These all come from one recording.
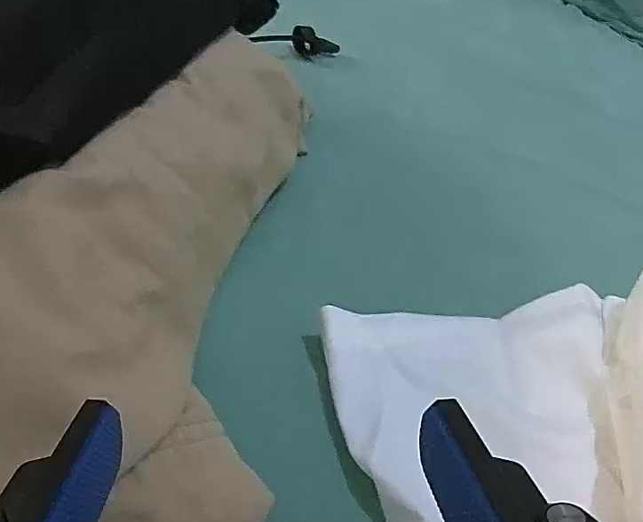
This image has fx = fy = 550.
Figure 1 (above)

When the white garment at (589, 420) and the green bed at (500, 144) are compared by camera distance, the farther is the green bed.
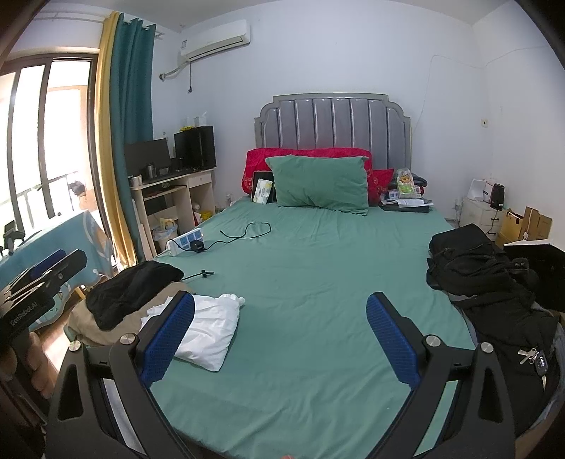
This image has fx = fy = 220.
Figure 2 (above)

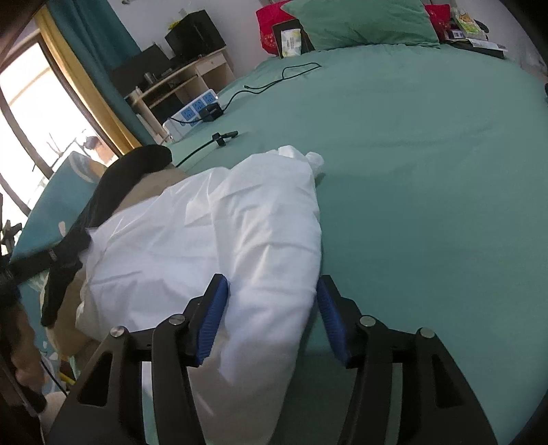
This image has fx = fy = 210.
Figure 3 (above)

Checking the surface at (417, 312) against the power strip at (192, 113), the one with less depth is the surface at (417, 312).
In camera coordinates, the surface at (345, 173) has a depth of 187 mm.
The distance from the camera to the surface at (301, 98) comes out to 353 mm.
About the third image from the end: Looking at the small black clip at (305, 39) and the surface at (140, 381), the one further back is the small black clip at (305, 39).
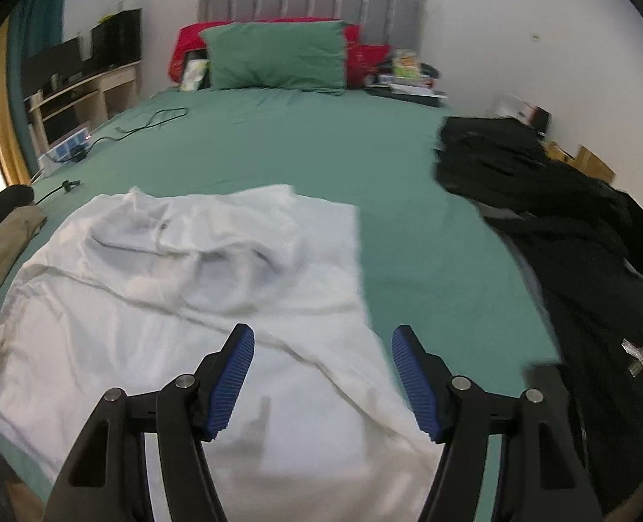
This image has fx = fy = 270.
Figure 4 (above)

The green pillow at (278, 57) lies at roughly 847 mm from the camera.
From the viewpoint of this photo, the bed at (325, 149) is 501 mm away.
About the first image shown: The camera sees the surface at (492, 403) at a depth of 206 mm.
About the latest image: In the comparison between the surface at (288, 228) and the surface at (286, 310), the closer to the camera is the surface at (286, 310).
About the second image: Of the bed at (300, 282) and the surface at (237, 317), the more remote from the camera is the bed at (300, 282).
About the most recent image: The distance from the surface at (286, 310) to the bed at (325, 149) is 381 mm.
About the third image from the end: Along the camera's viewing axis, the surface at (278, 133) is 1880 mm out.
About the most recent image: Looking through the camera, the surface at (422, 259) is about 303 mm away.
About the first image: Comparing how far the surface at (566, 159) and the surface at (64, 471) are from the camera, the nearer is the surface at (64, 471).
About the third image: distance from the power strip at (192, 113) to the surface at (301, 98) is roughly 341 mm
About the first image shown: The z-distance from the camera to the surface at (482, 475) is 86 mm.
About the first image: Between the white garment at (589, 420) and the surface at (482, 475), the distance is 156 mm.
